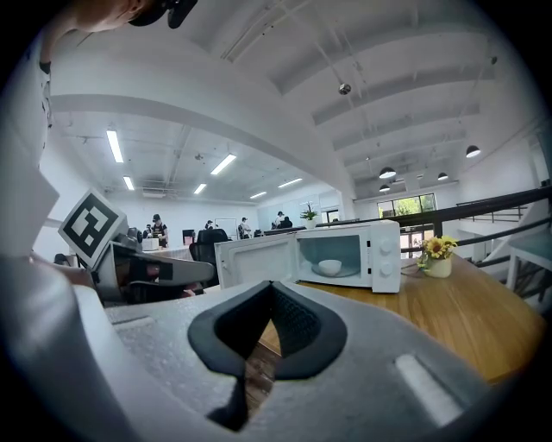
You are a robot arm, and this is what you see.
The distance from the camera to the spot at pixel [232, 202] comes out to 6.10 metres.
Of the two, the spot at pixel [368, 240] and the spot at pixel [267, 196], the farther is the spot at pixel [267, 196].
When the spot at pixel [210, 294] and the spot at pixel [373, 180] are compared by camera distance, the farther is the spot at pixel [373, 180].
